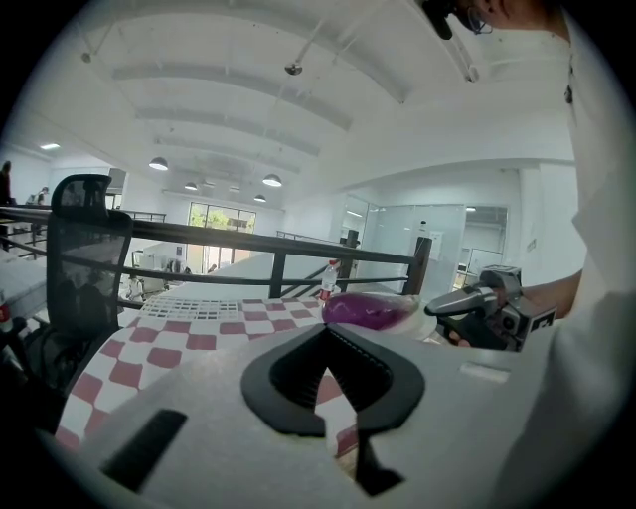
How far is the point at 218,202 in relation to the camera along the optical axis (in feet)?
18.658

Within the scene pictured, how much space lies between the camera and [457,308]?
0.164 metres

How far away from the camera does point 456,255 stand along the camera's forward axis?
8.977ft

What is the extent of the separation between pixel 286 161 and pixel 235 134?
1.938m

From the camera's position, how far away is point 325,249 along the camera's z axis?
0.914 m

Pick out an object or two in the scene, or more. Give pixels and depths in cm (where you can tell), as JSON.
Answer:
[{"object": "purple eggplant", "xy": [365, 309], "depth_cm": 14.2}, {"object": "black mesh chair", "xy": [84, 250]}, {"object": "dark railing", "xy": [249, 244], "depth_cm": 68.6}, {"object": "red cap", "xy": [331, 262], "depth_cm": 72.3}]

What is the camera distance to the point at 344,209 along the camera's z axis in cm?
384.3

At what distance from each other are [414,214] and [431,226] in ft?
2.027

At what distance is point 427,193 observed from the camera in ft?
10.877

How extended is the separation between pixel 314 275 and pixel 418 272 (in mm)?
1663

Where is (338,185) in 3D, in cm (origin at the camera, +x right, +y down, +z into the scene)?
(37.3, -158.9, 332.0)

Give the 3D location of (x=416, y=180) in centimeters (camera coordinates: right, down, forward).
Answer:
(241.6, -187.2, 326.2)

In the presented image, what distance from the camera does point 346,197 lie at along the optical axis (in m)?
3.843

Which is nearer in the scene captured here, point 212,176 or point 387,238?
point 387,238

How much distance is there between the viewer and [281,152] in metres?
4.241

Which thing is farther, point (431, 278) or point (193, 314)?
point (431, 278)

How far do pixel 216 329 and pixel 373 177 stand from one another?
9.491 ft

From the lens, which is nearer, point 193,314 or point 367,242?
point 193,314
